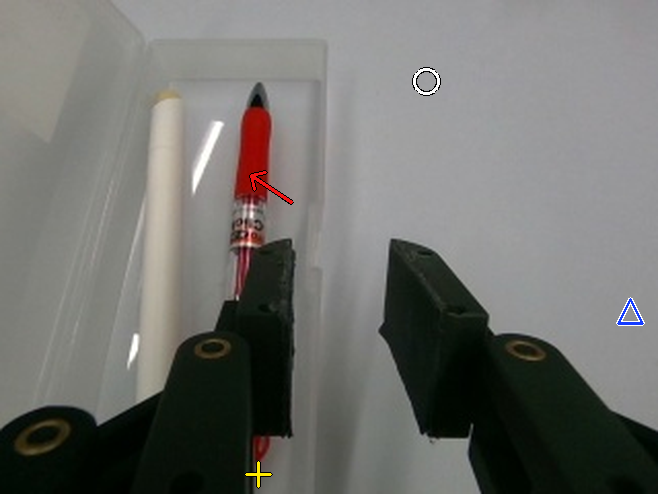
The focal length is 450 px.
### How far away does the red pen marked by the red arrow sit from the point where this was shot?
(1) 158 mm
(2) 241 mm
(1)

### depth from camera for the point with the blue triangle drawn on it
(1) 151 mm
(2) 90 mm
(1)

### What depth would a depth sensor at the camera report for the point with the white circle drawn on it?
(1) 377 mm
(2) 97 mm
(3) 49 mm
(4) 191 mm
(4)

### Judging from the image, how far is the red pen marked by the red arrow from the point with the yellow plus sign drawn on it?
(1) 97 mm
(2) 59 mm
(1)

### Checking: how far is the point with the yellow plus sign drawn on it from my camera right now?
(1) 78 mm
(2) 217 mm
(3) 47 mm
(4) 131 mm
(4)

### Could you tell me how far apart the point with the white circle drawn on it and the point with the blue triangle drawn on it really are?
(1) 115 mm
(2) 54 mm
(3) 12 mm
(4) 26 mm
(1)

